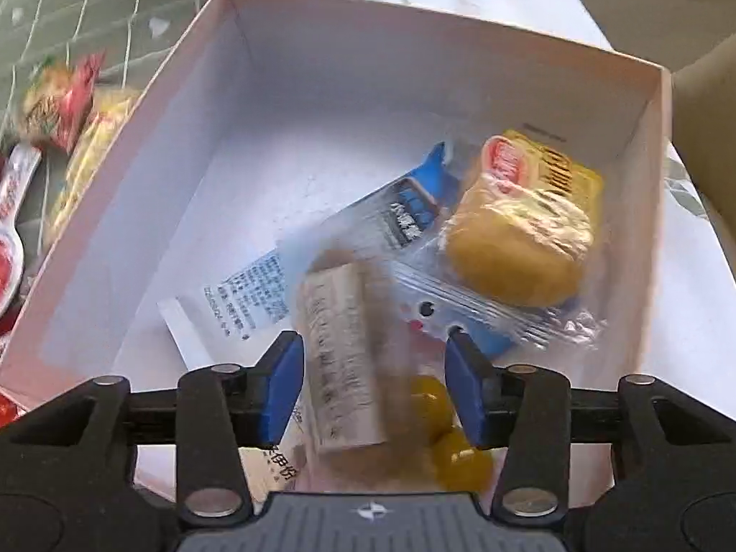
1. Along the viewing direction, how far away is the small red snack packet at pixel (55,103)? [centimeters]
Roughly 28 cm.
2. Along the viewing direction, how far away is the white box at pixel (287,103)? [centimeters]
Roughly 27 cm.
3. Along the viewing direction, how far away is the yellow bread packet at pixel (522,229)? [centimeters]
Roughly 18 cm.
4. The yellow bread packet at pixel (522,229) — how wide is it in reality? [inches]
2 in wide.
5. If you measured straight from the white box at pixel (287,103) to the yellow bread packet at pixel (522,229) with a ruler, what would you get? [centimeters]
roughly 14 cm
